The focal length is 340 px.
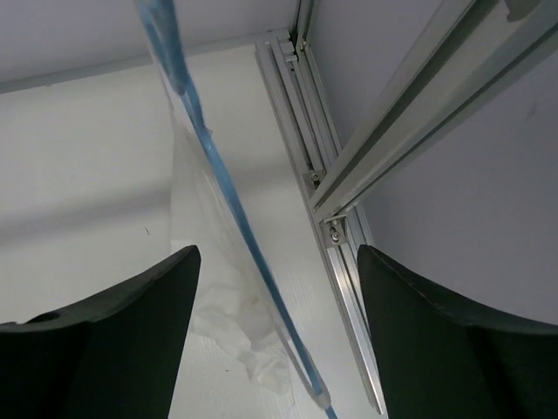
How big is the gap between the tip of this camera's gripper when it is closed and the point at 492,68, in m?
0.132

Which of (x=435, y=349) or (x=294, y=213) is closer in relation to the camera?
(x=435, y=349)

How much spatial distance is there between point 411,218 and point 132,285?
0.368m

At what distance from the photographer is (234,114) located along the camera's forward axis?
0.586 metres

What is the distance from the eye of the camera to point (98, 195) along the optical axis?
539 mm

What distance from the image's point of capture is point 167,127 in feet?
1.875

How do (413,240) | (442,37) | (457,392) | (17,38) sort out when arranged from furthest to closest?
(17,38) → (413,240) → (442,37) → (457,392)

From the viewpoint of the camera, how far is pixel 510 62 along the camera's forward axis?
15.2 centimetres

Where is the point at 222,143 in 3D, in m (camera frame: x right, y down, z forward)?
(-0.096, -0.118, 0.573)

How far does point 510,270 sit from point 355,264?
0.255m

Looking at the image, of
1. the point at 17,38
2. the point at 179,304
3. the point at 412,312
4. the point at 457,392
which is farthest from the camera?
the point at 17,38

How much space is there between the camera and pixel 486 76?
0.536 feet

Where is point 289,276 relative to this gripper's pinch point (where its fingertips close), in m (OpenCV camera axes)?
(0.016, 0.080, 0.386)

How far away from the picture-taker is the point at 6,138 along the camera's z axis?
547 mm

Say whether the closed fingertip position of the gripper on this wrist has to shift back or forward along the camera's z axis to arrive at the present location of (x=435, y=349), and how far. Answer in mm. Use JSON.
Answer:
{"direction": "back", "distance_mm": 74}

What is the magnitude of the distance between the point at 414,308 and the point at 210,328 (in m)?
0.468

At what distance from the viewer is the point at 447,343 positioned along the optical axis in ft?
0.230

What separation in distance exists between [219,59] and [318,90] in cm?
18.7

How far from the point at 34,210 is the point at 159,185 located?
195 millimetres

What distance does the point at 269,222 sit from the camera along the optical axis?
1.807 ft

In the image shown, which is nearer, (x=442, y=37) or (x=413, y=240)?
(x=442, y=37)

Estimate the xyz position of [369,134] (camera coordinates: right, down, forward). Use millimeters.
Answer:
(70, -62, 267)

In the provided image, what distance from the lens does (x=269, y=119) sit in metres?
0.589

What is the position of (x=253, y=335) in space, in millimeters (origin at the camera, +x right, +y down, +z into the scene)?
(-40, 183, 512)

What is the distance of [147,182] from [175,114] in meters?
0.127

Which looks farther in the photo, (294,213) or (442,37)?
(294,213)

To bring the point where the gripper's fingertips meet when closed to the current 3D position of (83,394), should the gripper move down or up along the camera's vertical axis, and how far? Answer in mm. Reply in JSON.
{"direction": "down", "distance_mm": 18}
